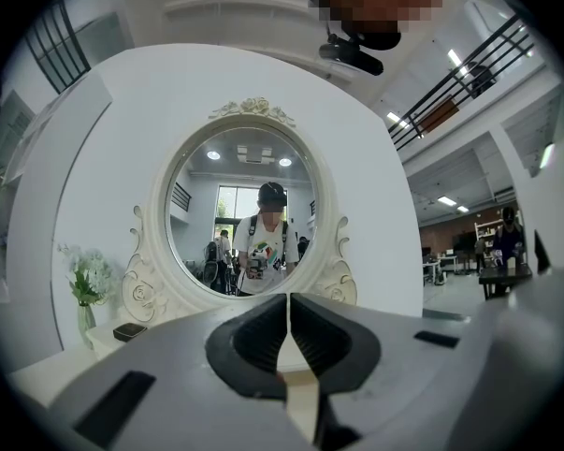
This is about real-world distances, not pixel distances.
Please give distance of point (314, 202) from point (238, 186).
About 241mm.
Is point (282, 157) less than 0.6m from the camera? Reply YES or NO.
YES.
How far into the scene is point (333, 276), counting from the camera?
About 368mm.
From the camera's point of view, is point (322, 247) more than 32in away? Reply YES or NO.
NO.
